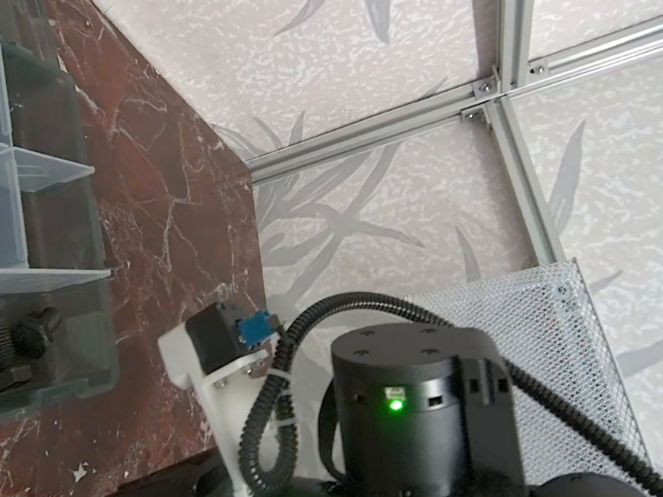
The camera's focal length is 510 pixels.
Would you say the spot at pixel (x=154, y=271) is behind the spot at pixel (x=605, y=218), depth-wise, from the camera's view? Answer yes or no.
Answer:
No.
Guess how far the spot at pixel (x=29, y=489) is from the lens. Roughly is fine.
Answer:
27 cm.
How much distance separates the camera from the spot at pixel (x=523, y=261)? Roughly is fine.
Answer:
75 cm.
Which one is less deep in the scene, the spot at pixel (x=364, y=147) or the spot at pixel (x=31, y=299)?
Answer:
The spot at pixel (x=31, y=299).
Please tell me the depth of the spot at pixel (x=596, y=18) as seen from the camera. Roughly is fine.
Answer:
74 cm.
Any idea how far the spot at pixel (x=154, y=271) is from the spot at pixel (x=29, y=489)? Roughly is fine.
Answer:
22 cm.
